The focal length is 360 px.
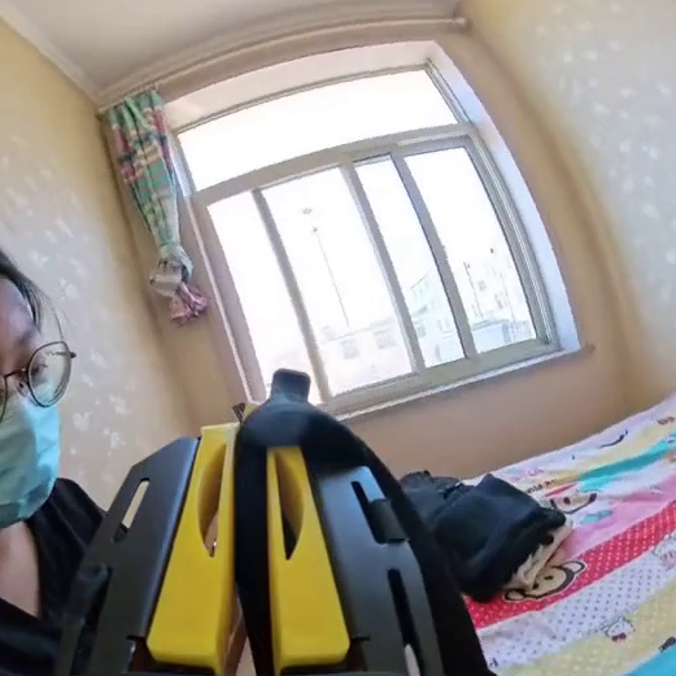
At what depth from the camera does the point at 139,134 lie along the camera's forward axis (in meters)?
1.53

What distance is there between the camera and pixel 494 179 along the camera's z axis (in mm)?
1913

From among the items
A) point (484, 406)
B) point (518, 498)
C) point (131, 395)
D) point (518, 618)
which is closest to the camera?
point (518, 618)

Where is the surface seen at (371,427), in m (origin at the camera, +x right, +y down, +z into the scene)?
(0.155, 0.382, 1.586)

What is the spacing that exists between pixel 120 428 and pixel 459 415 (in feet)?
4.48

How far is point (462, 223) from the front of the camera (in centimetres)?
191.8

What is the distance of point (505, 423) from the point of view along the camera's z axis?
1.57m

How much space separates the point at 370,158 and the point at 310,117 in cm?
42.2

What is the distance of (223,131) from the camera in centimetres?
193.1

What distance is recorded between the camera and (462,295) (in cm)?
186.6

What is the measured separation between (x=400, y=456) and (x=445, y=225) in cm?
118.1

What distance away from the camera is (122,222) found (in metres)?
1.50

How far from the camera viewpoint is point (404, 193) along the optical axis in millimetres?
1911

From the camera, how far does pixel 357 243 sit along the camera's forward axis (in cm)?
186.3

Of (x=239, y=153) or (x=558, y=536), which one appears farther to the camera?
(x=239, y=153)

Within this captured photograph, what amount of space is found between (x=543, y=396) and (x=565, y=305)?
0.48 metres

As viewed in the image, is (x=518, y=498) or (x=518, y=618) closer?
(x=518, y=618)

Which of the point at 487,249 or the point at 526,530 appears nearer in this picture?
the point at 526,530

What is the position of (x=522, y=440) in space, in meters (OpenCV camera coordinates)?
(0.858, 0.409, 1.560)

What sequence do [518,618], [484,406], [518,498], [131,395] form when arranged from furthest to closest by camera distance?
[484,406] > [131,395] > [518,498] > [518,618]

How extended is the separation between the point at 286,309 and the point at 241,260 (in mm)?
339

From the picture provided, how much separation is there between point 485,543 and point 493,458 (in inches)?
38.59

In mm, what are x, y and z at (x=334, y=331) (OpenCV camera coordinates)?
(-18, -32, 1804)
